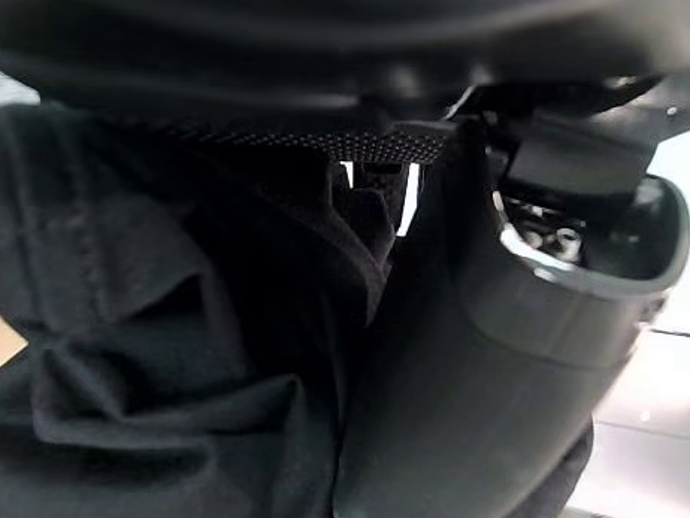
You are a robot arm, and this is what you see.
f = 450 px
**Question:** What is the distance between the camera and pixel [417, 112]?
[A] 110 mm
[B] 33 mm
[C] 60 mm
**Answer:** C

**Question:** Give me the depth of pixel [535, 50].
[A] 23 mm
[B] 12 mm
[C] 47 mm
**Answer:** C

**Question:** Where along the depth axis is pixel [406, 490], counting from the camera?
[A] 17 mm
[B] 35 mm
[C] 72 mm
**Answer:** C

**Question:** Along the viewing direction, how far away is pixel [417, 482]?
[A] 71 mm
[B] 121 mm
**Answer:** A

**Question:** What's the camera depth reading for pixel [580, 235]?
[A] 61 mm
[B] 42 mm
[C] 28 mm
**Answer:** A

